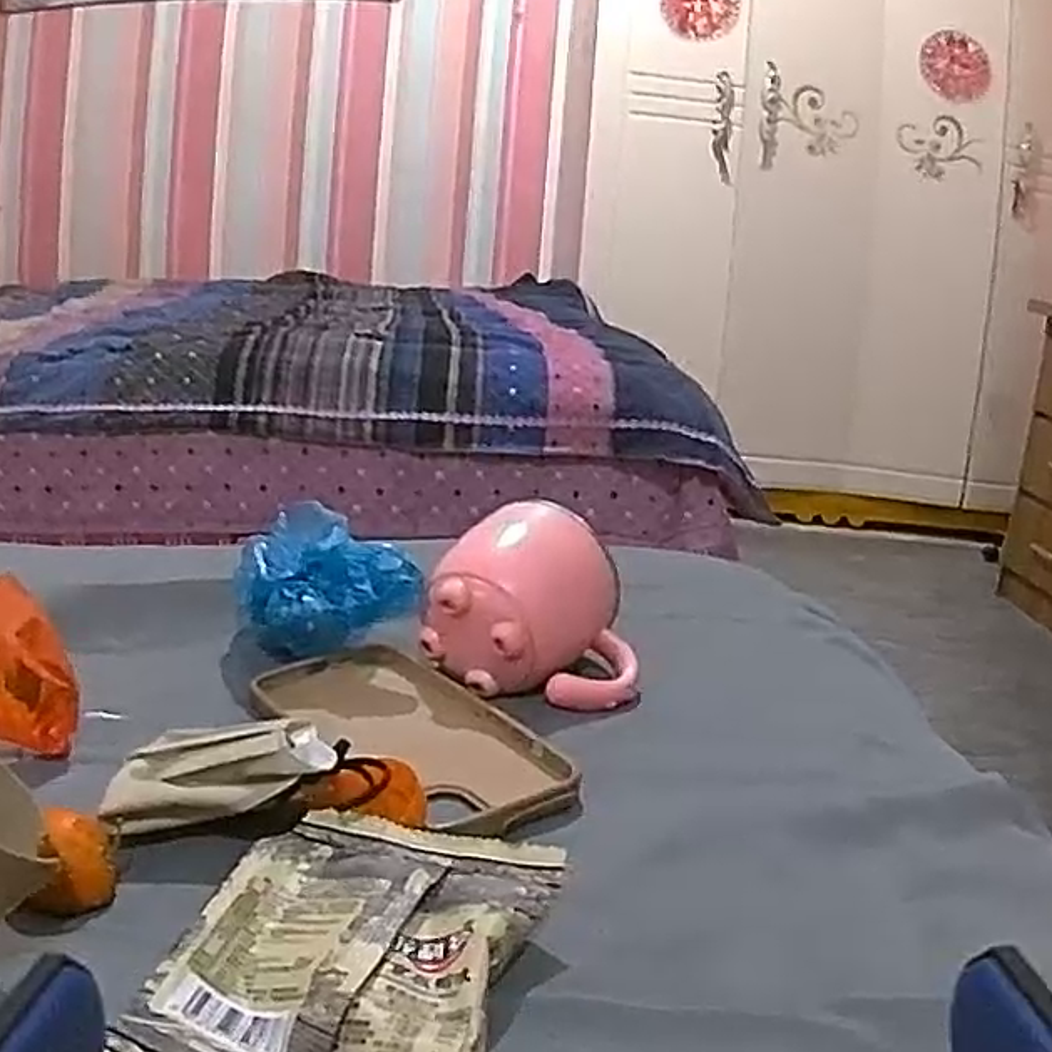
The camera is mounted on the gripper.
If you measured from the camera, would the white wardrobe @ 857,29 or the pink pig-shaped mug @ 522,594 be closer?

the pink pig-shaped mug

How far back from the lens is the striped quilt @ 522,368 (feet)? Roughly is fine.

4 ft

